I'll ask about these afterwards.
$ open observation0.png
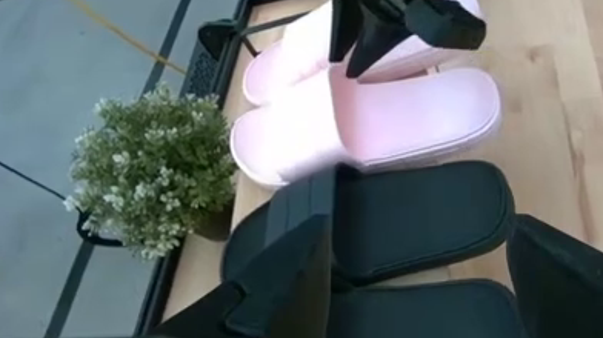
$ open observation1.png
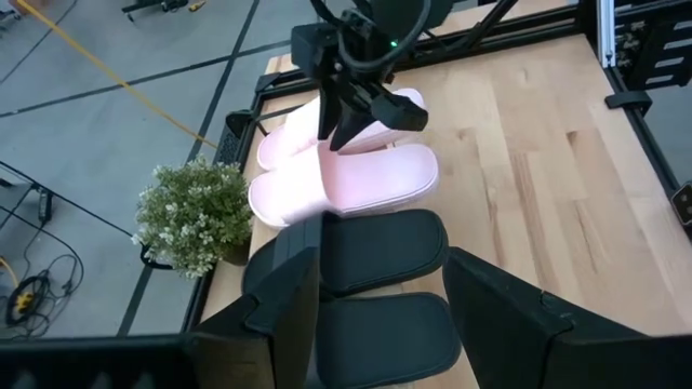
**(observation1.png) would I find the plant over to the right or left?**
left

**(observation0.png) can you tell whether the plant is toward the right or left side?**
left

